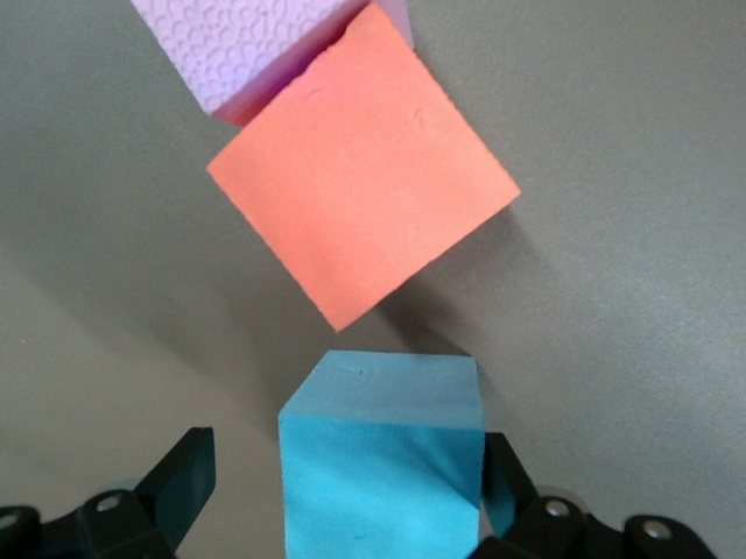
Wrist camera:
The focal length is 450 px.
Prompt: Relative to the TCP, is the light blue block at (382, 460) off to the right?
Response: yes

